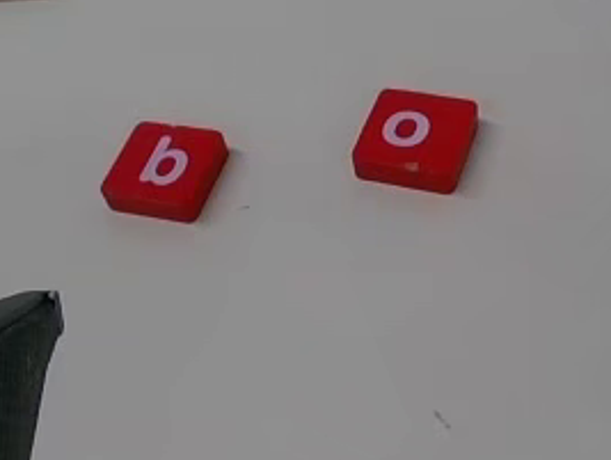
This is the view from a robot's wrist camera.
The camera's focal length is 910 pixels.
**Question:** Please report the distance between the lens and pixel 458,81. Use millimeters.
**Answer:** About 282 mm.

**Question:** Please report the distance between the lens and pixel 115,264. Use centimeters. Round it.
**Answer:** About 26 cm.

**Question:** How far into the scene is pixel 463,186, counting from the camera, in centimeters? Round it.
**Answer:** About 26 cm.

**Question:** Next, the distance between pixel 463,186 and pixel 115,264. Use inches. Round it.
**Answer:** About 4 in.

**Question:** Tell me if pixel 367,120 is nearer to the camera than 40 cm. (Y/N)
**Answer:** Y.

